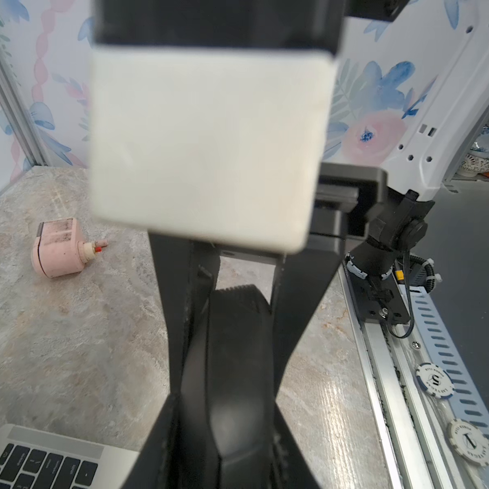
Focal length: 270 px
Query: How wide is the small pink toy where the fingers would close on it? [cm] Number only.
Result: 12
